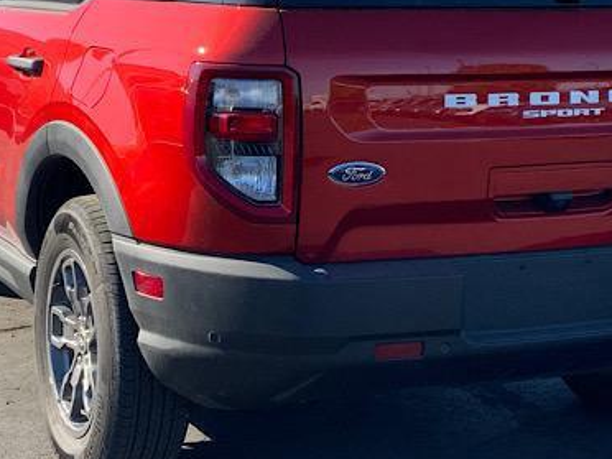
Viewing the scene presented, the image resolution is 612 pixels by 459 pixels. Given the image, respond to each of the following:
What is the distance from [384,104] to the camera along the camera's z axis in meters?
3.10

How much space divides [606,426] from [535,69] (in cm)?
170

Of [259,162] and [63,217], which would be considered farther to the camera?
[63,217]

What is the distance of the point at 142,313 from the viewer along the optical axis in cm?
332

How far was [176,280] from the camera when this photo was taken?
3175 mm

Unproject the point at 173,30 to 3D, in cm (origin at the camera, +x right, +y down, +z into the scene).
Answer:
(-33, -50, 320)

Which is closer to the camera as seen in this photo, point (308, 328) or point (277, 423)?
point (308, 328)

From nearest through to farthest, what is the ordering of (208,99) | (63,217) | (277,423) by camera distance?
(208,99) → (63,217) → (277,423)

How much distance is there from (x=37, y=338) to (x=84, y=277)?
1.49 feet

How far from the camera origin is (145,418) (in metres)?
3.59

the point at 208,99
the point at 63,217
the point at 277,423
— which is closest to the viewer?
the point at 208,99

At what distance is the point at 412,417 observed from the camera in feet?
14.7

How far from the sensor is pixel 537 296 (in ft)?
10.8

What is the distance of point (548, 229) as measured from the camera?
3.31 metres

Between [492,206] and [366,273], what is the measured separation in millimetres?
392

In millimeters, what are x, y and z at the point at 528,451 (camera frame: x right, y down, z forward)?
(725, 722, 4210)

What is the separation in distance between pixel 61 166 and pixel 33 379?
118cm

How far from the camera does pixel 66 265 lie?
3881 millimetres

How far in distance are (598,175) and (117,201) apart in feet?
4.12

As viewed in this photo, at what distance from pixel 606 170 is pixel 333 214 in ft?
2.55

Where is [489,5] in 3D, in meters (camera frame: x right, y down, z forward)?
(0.47, -0.57, 3.26)

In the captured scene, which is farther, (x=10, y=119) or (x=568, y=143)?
(x=10, y=119)

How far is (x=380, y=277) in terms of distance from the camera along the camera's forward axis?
10.2ft
